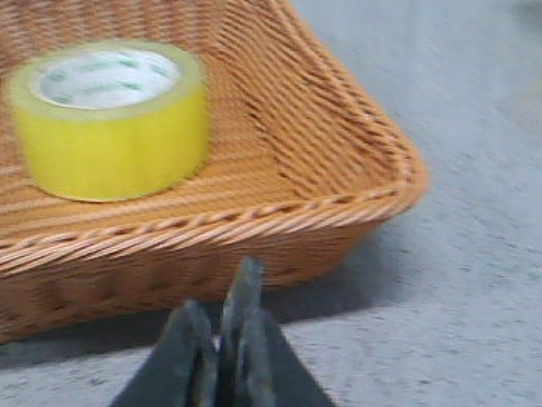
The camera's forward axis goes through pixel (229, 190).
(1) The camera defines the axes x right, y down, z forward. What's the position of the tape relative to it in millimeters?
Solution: (-61, -40, 389)
